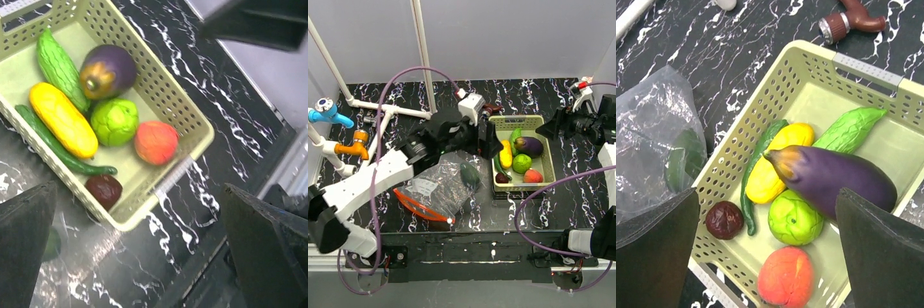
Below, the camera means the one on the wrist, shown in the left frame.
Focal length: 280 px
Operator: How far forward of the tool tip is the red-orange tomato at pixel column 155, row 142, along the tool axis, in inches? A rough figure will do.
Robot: About 7 in
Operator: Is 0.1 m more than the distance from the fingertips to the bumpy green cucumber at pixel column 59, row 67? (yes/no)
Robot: No
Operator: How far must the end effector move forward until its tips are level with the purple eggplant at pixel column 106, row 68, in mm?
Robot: About 204 mm
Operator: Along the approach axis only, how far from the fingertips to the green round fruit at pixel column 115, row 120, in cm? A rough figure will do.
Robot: About 19 cm
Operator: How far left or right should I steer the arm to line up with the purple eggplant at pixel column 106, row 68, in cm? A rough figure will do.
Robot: Left 4 cm
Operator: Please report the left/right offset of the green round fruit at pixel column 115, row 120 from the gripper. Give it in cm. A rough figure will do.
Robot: Left 3 cm
